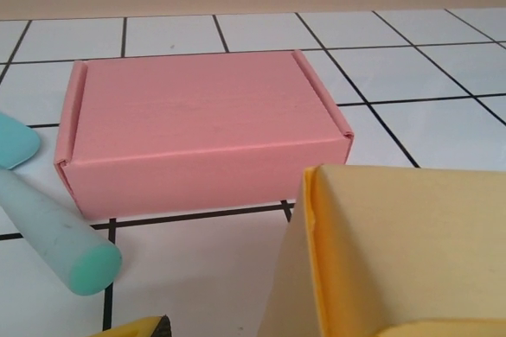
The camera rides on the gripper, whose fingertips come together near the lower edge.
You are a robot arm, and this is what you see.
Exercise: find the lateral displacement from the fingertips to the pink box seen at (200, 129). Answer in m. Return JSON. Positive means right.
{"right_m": -0.017}

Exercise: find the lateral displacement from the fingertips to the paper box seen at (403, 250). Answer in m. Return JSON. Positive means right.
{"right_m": 0.027}

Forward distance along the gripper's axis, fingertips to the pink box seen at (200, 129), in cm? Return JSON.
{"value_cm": 11.3}

